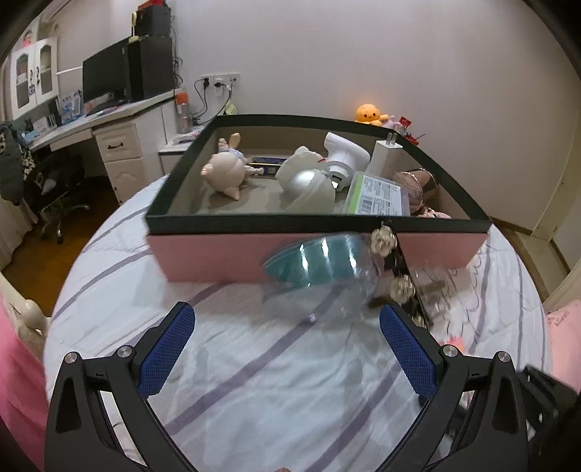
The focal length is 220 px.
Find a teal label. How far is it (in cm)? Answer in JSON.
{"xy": [320, 261], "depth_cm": 12.1}
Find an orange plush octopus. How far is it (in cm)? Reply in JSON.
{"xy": [369, 114], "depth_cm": 100.1}
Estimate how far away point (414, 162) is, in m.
0.258
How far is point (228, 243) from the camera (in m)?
0.127
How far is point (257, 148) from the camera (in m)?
0.307
